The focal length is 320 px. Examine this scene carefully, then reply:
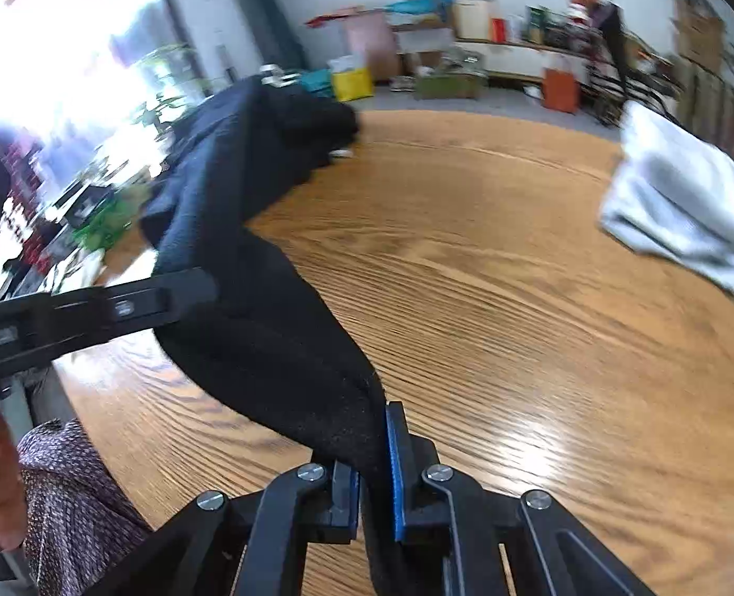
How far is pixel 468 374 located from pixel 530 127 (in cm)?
45.6

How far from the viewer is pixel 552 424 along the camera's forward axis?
0.545ft

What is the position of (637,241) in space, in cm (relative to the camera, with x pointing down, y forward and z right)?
(-6.1, 22.9, 26.1)

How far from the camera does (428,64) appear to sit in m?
1.777

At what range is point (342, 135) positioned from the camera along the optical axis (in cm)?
46.8

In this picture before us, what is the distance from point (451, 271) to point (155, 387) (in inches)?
11.28

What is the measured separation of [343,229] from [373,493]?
0.274 metres

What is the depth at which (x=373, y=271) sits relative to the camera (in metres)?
0.279

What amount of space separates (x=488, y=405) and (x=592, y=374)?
8.1 centimetres

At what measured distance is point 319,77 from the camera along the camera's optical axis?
7.018 ft

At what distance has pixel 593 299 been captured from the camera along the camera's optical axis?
0.708 ft

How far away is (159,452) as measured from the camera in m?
0.202

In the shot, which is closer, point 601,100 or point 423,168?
point 423,168

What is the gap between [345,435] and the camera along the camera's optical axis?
0.096m

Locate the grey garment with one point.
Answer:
[680,209]

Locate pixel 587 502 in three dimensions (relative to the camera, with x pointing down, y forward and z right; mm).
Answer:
(117, 128, 131)

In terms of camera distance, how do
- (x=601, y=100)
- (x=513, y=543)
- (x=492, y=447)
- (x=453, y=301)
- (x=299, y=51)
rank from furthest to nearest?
1. (x=299, y=51)
2. (x=601, y=100)
3. (x=453, y=301)
4. (x=492, y=447)
5. (x=513, y=543)

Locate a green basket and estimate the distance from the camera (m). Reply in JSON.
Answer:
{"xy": [107, 222], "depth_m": 0.445}

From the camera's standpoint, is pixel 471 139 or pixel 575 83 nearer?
pixel 471 139
